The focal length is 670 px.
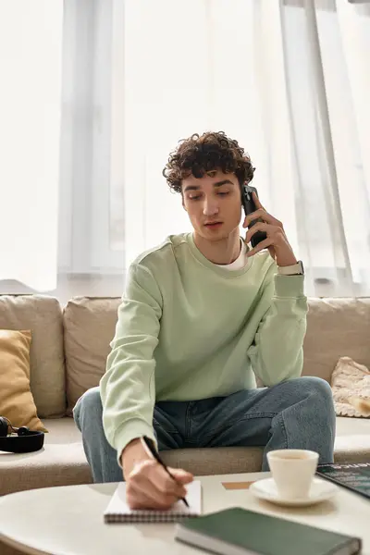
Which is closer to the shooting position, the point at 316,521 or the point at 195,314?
the point at 316,521

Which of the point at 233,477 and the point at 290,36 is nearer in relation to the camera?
the point at 233,477

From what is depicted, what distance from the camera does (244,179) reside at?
70.1 inches

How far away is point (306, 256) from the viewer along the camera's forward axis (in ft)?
9.30

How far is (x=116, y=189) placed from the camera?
106 inches

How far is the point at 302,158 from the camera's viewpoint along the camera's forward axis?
2.89m

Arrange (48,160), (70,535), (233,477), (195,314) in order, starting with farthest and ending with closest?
(48,160)
(195,314)
(233,477)
(70,535)

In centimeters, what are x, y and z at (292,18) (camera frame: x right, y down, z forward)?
(48, -116, 299)

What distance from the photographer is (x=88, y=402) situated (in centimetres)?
147

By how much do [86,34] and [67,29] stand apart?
0.26 ft

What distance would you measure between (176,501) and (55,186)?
1.85 m

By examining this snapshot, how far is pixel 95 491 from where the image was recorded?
111 cm

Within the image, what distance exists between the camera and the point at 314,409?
4.79ft

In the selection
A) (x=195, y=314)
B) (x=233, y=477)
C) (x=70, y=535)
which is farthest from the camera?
(x=195, y=314)

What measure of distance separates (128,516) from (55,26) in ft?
7.46

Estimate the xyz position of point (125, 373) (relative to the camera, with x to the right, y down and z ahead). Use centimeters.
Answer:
(-12, 19, 132)

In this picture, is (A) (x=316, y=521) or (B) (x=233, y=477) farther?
(B) (x=233, y=477)

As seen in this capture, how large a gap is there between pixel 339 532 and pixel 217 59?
92.1 inches

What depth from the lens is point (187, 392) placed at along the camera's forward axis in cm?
164

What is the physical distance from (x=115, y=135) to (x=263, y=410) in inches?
60.3

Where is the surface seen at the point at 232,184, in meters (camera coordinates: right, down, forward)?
(0.12, -0.24, 1.70)

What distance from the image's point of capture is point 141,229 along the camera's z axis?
8.82ft

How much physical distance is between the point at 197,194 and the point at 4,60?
1383mm
